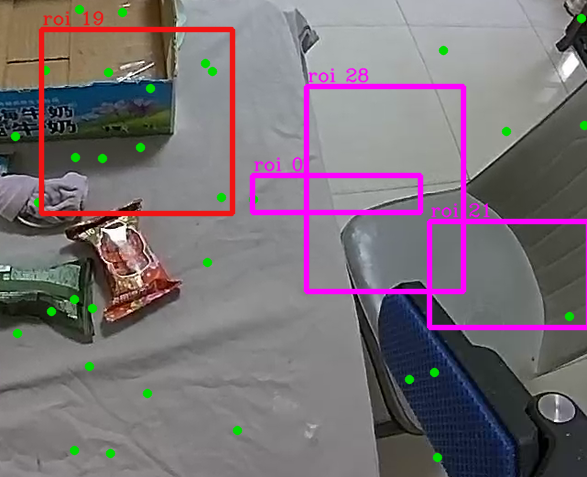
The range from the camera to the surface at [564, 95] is 1757 mm.
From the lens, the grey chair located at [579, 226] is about 818 mm away.
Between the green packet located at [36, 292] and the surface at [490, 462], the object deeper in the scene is the green packet located at [36, 292].
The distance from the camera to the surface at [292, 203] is 607 mm.
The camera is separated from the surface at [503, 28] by 1815 mm.
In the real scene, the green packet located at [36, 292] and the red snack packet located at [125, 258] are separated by 94 mm, point to point.
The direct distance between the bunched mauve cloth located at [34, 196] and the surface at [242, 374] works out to 275 mm.
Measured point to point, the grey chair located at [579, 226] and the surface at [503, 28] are 1251 mm apart.
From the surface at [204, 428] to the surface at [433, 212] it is 555 mm.
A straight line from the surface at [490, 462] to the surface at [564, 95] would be 1960 mm long.
